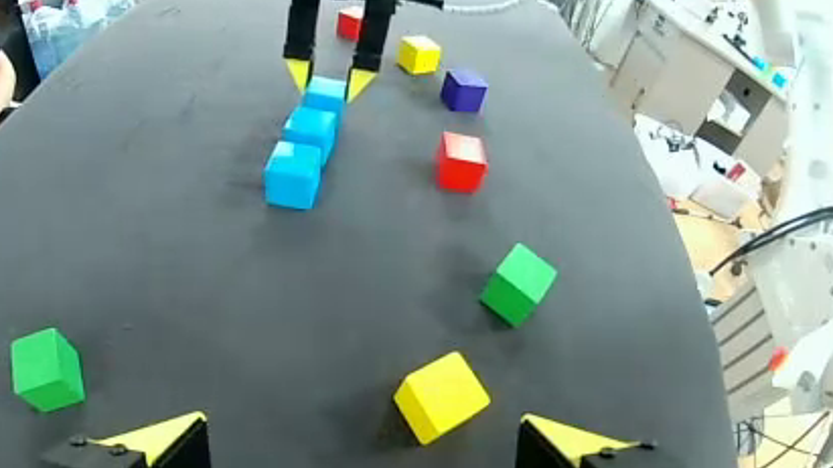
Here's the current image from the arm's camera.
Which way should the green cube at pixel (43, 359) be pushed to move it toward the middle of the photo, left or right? right
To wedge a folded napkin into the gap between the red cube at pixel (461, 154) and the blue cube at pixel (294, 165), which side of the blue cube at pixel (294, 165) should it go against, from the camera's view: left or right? right
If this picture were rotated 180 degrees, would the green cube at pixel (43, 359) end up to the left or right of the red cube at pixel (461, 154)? right
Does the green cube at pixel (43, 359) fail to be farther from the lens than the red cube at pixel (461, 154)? yes
